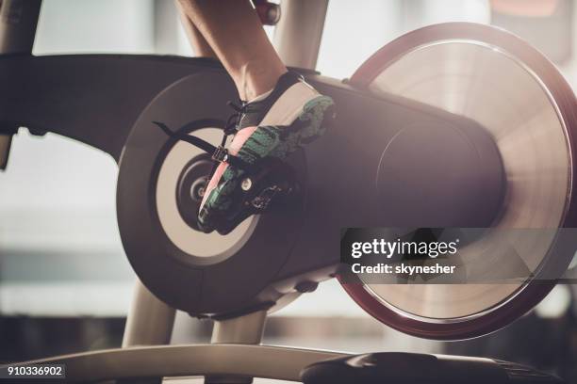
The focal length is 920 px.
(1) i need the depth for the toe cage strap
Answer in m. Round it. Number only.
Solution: 1.2
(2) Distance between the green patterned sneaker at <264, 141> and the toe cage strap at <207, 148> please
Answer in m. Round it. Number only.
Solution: 0.1
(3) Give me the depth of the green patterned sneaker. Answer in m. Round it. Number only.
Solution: 1.2
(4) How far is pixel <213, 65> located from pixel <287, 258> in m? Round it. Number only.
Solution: 0.3
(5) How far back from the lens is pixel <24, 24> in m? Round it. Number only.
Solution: 1.4
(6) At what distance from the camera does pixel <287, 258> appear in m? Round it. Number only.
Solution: 1.3
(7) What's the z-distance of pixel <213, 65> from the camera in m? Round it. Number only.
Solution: 1.3
